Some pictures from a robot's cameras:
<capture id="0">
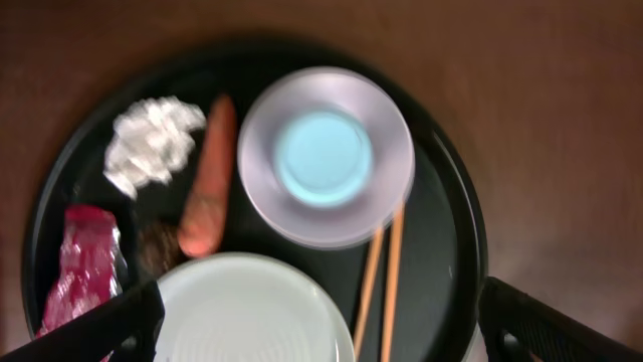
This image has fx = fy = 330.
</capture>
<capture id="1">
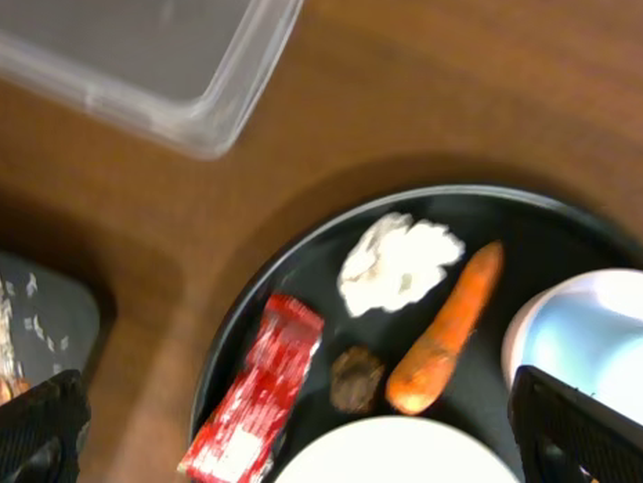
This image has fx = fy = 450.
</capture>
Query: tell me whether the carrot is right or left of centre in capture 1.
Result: Right
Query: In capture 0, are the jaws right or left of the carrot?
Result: Right
